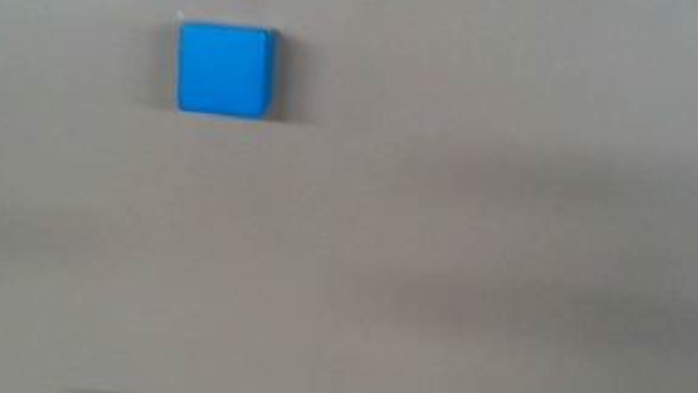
[request] What gripper opening do I need for the blue block at [227, 63]? Tell me briefly.
[reply] Roughly 5.4 centimeters.
